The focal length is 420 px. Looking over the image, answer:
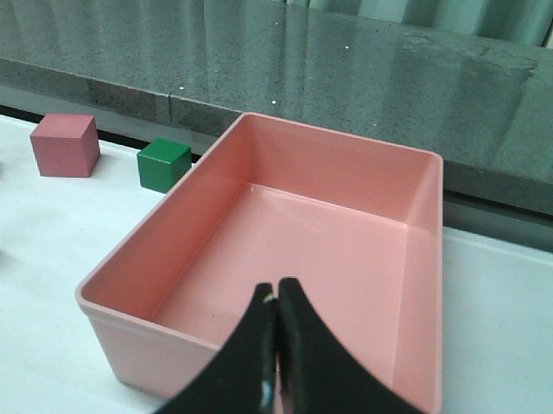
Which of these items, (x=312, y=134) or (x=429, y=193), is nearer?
(x=429, y=193)

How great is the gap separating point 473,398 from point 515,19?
2.946 ft

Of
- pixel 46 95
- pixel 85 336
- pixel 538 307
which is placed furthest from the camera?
pixel 46 95

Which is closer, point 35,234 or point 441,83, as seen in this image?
point 35,234

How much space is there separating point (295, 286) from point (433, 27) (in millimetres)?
1081

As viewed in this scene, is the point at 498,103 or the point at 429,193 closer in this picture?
the point at 429,193

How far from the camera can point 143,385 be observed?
32.7 cm

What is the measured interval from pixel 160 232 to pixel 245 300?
10.7 centimetres

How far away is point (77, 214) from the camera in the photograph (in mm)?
497

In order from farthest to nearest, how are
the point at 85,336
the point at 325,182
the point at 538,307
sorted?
the point at 325,182 > the point at 538,307 > the point at 85,336

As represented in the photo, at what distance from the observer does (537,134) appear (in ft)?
1.882

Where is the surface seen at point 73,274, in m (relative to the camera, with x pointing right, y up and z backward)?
(-0.198, -0.077, -0.425)

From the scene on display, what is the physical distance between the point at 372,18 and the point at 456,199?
2.134 ft

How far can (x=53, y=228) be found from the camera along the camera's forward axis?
0.476 m

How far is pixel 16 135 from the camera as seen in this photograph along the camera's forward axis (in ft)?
2.030

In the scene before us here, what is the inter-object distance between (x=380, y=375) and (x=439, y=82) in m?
0.514

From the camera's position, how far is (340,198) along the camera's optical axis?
0.539 metres

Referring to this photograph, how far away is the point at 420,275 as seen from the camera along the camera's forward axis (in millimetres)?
385

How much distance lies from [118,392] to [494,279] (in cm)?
39.5

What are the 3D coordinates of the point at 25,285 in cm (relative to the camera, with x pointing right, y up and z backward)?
(-23.7, -8.4, -41.0)

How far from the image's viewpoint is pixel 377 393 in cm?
6.5

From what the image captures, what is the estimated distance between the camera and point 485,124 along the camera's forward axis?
0.581 meters

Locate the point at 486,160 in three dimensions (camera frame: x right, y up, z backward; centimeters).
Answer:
(24.7, 4.2, -49.6)
